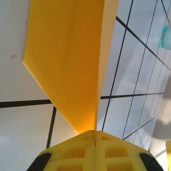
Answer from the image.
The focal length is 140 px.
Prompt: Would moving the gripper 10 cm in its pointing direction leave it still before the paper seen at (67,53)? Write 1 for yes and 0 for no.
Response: 0

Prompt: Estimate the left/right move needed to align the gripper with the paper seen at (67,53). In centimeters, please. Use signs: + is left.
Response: 2.1

